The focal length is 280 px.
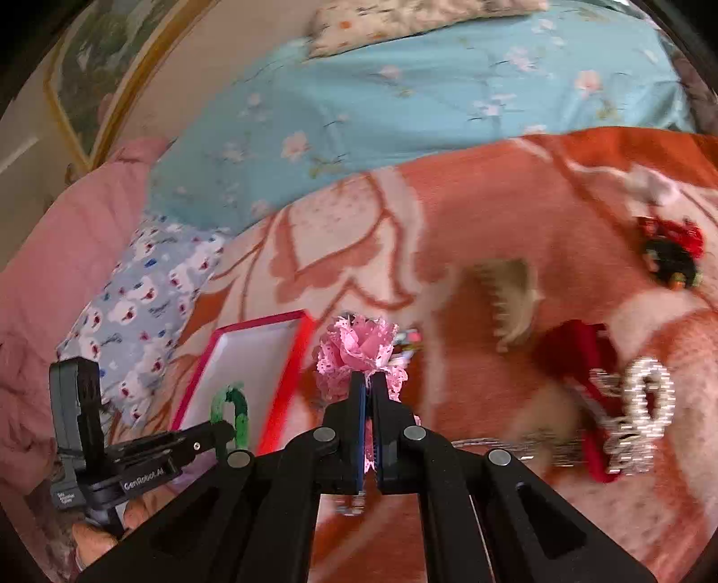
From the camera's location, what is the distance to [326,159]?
0.47 m

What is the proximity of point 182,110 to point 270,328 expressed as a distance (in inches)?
31.34

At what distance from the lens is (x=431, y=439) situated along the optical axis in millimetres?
76

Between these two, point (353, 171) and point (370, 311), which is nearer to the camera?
point (370, 311)

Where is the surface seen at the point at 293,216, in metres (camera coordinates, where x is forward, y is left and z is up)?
(0.524, 0.142, 0.182)

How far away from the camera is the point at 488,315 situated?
0.26 m

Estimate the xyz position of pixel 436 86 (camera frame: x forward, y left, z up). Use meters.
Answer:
(0.340, -0.121, 0.368)

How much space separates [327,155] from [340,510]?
54.2cm

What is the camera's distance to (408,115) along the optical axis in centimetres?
38.4

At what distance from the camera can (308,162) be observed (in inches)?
18.86

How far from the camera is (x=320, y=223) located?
49.6 cm

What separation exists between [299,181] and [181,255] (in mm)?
347

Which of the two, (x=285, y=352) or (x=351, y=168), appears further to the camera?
(x=351, y=168)

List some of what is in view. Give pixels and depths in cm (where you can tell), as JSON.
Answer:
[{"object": "black-red hair tie", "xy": [673, 256]}, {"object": "pink lace scrunchie", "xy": [359, 346]}, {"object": "green bracelet", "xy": [234, 411]}, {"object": "pearl scrunchie", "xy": [646, 400]}, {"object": "box", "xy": [251, 345], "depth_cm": 40.5}, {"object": "red bow", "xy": [584, 358], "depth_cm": 14.9}]

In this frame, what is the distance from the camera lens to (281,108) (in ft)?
1.31

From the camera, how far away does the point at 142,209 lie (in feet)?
1.94

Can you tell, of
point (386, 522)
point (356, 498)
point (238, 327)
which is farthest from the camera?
point (238, 327)

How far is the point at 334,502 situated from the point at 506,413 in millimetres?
169
